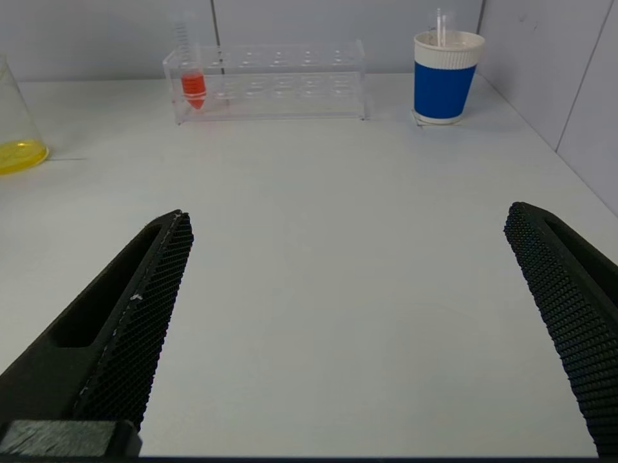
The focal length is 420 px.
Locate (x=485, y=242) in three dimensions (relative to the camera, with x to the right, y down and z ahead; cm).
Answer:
(14.1, 0.9, 33.2)

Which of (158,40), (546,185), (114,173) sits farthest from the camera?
(158,40)

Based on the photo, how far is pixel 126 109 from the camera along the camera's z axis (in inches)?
22.56

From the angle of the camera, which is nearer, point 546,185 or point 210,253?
point 210,253

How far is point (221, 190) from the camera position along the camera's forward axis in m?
0.40

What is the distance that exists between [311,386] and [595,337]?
178mm

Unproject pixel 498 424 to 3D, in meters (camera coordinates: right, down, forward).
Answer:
(0.099, 0.101, 0.215)

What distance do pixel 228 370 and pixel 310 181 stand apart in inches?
8.50

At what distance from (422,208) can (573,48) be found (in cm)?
23.2

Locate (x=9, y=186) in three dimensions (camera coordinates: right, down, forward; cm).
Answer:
(-29.9, -4.5, 42.2)

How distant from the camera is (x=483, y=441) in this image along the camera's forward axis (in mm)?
208

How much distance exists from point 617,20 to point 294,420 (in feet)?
1.34

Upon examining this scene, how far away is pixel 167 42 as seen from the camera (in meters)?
0.65

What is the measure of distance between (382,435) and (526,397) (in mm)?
84

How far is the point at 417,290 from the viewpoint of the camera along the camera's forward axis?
29.3 cm

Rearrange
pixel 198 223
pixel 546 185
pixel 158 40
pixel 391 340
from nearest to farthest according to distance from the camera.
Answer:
pixel 391 340 < pixel 198 223 < pixel 546 185 < pixel 158 40

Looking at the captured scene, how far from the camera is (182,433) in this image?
0.22m

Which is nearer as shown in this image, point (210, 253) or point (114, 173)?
point (210, 253)

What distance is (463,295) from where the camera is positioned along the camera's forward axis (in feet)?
0.94

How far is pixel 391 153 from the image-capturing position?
0.45 m

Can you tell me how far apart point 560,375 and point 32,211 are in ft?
1.43

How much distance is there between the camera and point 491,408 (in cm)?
22.2

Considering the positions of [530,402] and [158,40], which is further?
[158,40]
